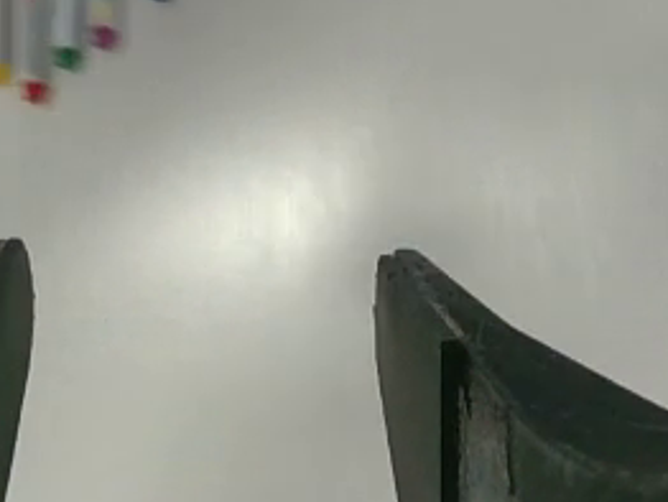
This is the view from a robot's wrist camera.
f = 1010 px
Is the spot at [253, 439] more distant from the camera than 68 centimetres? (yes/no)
No.
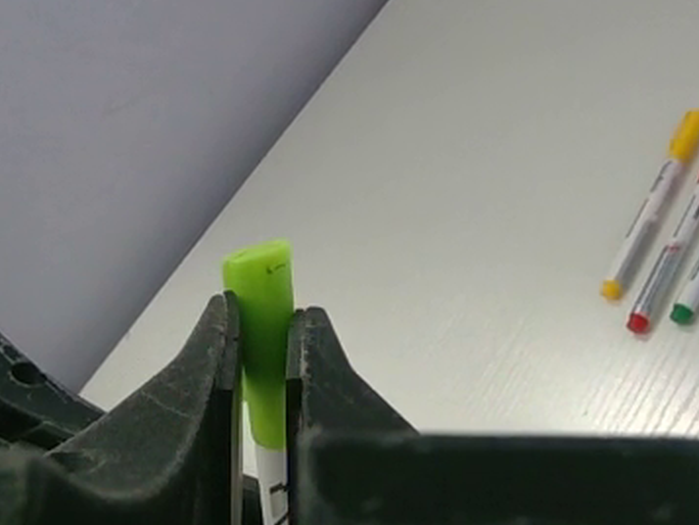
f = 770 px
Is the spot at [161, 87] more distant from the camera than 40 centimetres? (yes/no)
Yes.
